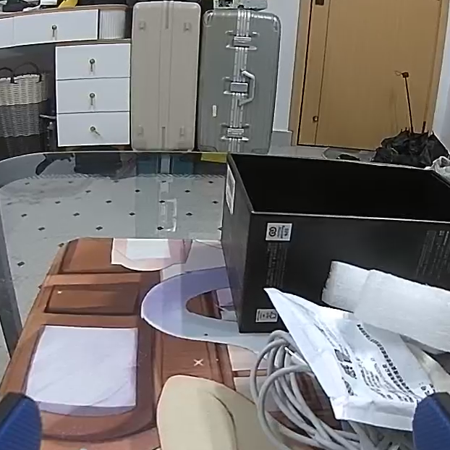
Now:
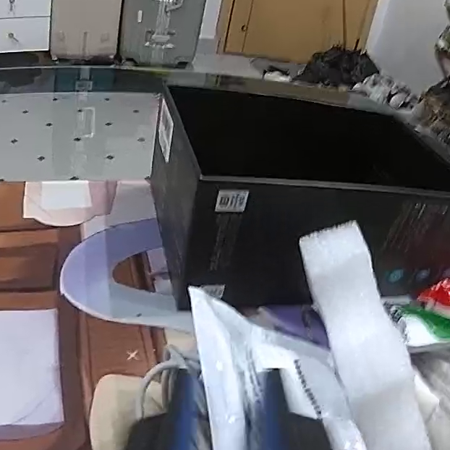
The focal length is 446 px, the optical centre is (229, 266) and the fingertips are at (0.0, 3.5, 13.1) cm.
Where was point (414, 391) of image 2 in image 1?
[437, 375]
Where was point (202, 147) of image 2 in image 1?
[256, 192]
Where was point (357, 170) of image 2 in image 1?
[392, 211]
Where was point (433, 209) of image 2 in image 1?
out of view
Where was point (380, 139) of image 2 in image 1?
[414, 189]
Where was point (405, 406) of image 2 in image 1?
[424, 381]
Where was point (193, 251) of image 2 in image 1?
[250, 276]
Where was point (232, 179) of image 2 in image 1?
[279, 214]
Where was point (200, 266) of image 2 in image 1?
[255, 287]
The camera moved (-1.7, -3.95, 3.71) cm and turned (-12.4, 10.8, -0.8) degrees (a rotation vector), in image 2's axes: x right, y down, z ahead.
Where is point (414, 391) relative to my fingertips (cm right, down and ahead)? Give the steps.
Match in image 1: (437, 375)
Lens distortion: significant, but it mostly cancels in the depth
Corrected for the turn = (437, 375) rotated by (12.4, -10.8, 0.8) degrees = (337, 274)
Parallax in y = 274 - 391 = -117 px
Pixels from centre = 274 - 266 = 8 px
Depth = (focal length * move down - pixels from centre * move ahead) / parallax = (446 * (-3.95) - 8 * 3.71) / (-117) = (-1761.7 - 29.68) / (-117) = -1791.38 / (-117) = 15.3 cm
Right of the camera ~ 7.0 cm
Down from the camera ~ 4.7 cm
Offset = (right, down, depth) - fingertips = (7.0, 4.7, 15.3) - (0.0, 3.5, 13.1) = (7.0, 1.2, 2.2) cm
Between the fingers? no
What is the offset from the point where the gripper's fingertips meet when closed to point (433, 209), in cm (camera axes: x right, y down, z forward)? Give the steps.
Match in image 1: out of view, so can't triangulate
Estimated depth ~ 21.3 cm
Right of the camera ~ 10.6 cm
Down from the camera ~ -3.0 cm
Offset = (right, down, depth) - fingertips = (10.6, -3.0, 21.3) - (0.0, 3.5, 13.1) = (10.6, -6.5, 8.2) cm
Between the fingers? no
